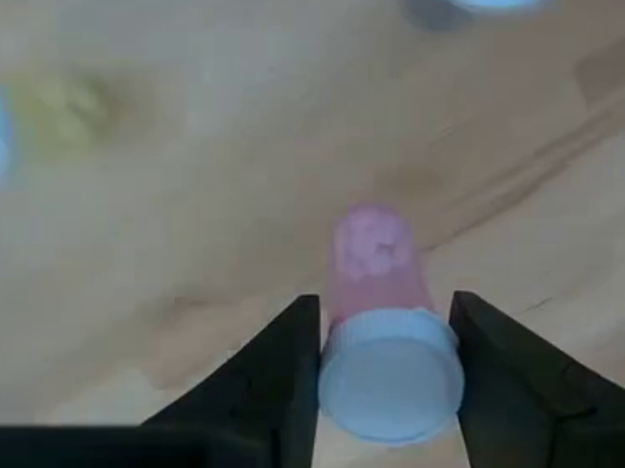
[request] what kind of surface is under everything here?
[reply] light wood-look surface
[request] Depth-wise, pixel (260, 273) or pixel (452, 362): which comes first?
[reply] pixel (452, 362)
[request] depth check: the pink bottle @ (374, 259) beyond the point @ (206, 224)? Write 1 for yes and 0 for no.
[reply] 0
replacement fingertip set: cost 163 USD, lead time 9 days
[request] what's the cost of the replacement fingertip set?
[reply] 163 USD
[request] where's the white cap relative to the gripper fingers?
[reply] The white cap is between the two black gripper fingers.
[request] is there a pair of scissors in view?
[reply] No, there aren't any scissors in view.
